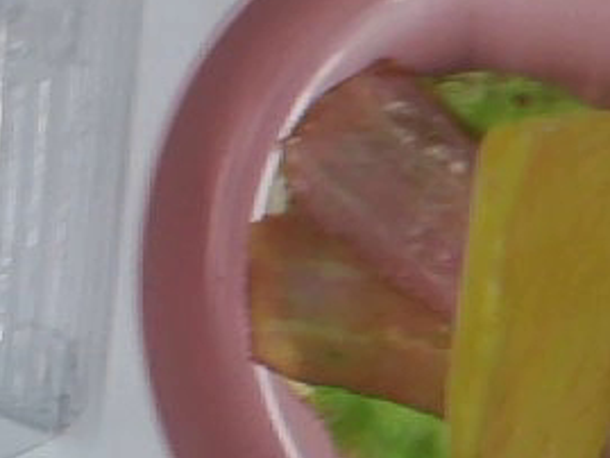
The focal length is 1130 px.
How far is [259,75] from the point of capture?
1.031 feet

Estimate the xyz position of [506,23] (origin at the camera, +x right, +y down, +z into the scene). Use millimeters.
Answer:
(51, -52, 286)

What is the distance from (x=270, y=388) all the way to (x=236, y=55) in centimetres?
9.5

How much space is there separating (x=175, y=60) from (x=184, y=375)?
0.326ft

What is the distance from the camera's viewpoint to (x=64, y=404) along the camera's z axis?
0.39 m

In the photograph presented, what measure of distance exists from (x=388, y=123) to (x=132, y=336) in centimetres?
13.6

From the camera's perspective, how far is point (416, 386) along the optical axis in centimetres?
28.0

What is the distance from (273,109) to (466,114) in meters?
0.07

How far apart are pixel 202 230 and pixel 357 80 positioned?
0.244ft

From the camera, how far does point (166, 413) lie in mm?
323

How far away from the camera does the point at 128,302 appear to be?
1.215 ft

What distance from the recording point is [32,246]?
0.39 m

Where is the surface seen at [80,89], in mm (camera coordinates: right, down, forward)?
(-71, -45, 378)

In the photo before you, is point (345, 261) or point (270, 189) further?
point (270, 189)

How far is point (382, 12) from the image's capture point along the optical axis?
300 millimetres

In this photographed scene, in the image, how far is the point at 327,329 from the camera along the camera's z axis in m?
0.29

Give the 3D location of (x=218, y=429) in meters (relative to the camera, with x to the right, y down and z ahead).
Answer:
(-0.025, 0.058, 0.329)

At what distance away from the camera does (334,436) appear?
29.8 cm

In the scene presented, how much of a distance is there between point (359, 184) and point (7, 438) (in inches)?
6.91

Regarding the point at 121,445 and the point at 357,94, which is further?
the point at 121,445

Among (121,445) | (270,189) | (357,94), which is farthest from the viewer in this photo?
(121,445)

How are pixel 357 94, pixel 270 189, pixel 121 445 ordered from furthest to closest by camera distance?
1. pixel 121 445
2. pixel 270 189
3. pixel 357 94
